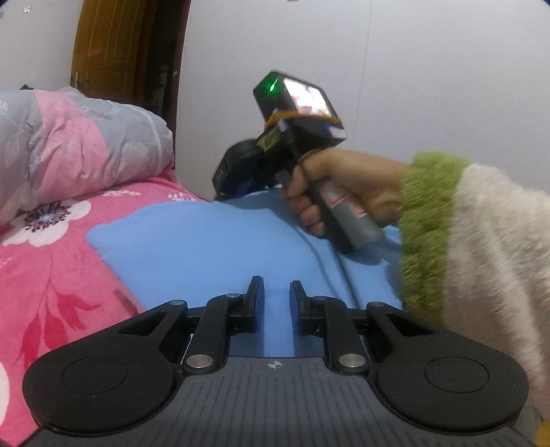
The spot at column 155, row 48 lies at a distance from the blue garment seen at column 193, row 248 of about 94in.
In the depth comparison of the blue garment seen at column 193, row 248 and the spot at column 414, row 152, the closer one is the blue garment seen at column 193, row 248.
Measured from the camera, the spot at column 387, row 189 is 8in away.
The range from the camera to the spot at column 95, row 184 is 19in.
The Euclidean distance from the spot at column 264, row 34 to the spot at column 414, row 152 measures 35in.
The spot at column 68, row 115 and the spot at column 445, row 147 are 46in apart.
